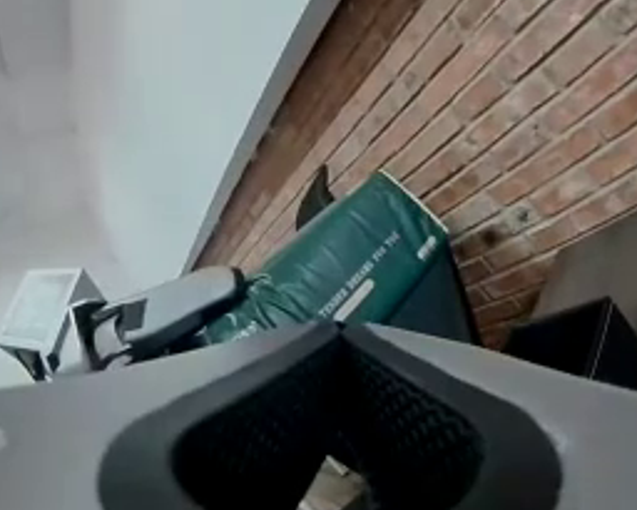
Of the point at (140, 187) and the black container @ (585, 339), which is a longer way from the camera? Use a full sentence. Of the two, the point at (140, 187) and the black container @ (585, 339), the farther is the point at (140, 187).
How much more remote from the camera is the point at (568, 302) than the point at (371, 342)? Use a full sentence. The additional distance from the camera to the point at (568, 302), beyond the point at (371, 342), is 39.2 cm.
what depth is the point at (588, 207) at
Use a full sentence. The point at (588, 207) has a depth from the camera of 56.2 cm.
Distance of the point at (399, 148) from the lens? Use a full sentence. The point at (399, 148) is at a depth of 78.2 cm.
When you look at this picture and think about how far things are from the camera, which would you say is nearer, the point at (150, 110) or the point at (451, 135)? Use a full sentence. Of the point at (150, 110) and the point at (451, 135), nearest the camera position is the point at (451, 135).
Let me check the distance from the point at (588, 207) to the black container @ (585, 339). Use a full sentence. Between the point at (588, 207) and the black container @ (585, 339), the distance is 36.0 cm.
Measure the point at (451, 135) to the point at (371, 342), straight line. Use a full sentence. The distance of the point at (451, 135) from the point at (371, 342) is about 66.9 cm.
